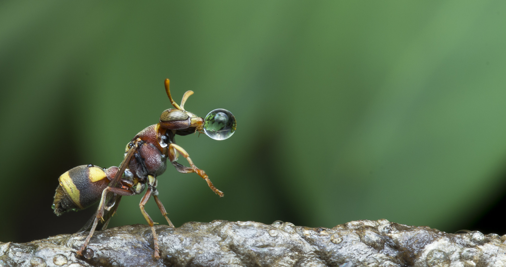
How far away from the viewer does the spot at pixel (453, 154) sit (meters)?
=> Approximately 0.036 meters.
Distance of the wasp from the lens (meters)?
=> Depth: 0.033 meters.
What's the distance from my viewpoint to the spot at pixel (389, 105) (meters)?
=> It's 0.036 meters away.
Along the viewing direction, how far away is the spot at pixel (357, 126) (meters)?
=> Somewhere near 0.037 meters.
